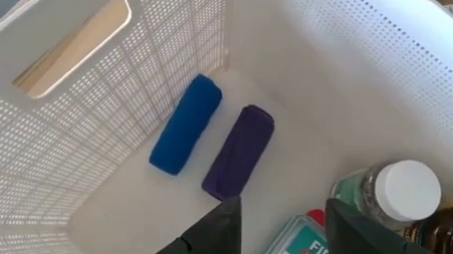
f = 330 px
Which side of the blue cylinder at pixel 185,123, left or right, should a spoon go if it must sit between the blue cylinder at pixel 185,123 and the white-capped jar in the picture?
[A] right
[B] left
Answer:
A
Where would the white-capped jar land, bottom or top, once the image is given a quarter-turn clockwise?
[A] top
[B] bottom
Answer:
B
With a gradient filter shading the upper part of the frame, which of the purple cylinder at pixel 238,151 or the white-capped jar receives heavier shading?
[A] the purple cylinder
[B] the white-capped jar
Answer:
A
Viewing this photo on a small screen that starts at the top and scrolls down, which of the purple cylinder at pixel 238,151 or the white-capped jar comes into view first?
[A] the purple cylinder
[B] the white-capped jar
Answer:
A
